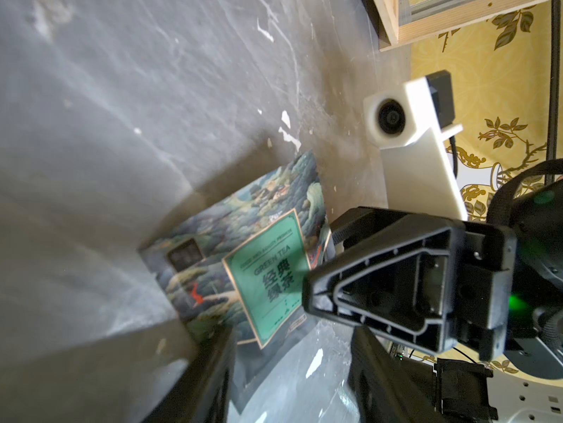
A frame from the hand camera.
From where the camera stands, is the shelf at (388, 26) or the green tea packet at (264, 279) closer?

The green tea packet.

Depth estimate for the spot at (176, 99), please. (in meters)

~0.079 m.

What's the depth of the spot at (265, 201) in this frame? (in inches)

~4.4 in.

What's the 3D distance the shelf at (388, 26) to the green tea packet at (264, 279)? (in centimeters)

~30.2 cm.

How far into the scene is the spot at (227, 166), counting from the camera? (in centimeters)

~9.8 cm.

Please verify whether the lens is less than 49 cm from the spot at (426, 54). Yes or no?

No.

